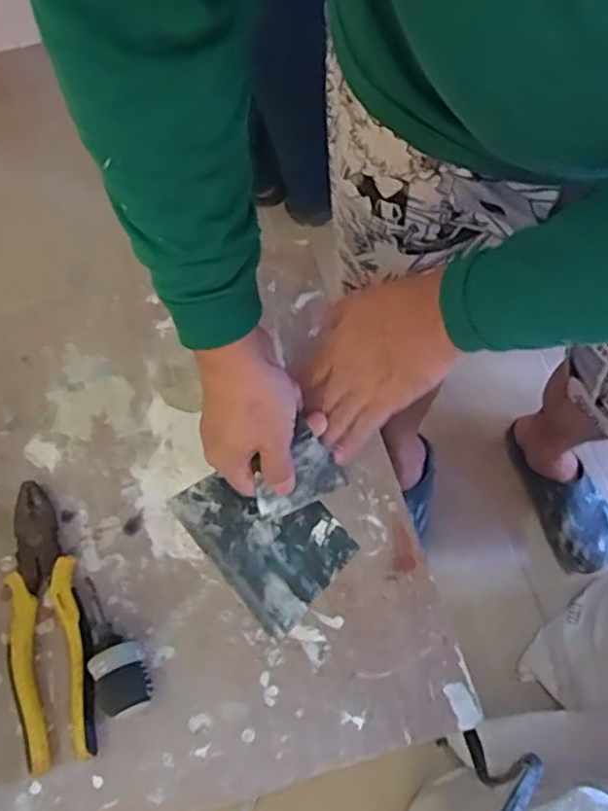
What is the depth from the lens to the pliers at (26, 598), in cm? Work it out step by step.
Opposite edges: (31, 480), (43, 774)
Real size parallel to the image plane ≈ 22.6 cm
Size in pixels = √((43 - 31)² + (774 - 480)²) = 294 px
Focal length ≈ 680 px
Depth = focal length · real size / size in pixels = 680 · 22.6 / 294 = 52.3 cm
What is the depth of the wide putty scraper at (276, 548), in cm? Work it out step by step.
Opposite edges: (185, 488), (294, 627)
Real size parallel to the image plane ≈ 14.4 cm
Size in pixels = √((294 - 185)² + (627 - 488)²) = 177 px
Depth = focal length · real size / size in pixels = 680 · 14.4 / 177 = 55.3 cm
